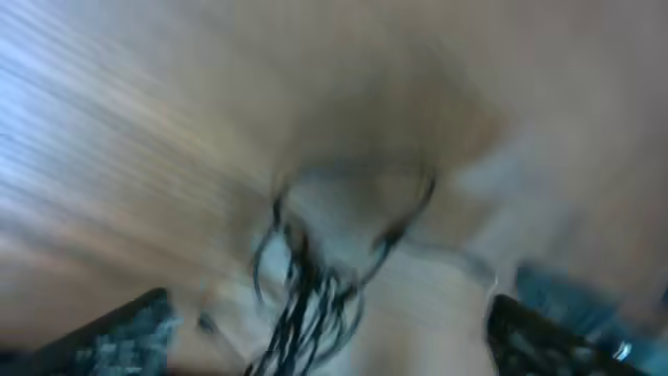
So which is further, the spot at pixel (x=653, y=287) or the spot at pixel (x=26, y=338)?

the spot at pixel (x=653, y=287)

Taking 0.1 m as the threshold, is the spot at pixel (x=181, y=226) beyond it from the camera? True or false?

true

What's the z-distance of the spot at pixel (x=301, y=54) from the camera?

about 0.205 m

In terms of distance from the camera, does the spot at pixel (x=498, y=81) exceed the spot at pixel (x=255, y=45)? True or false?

true

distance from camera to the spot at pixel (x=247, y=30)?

about 0.190 m

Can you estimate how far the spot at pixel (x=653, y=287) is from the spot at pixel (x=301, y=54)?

about 0.700 m

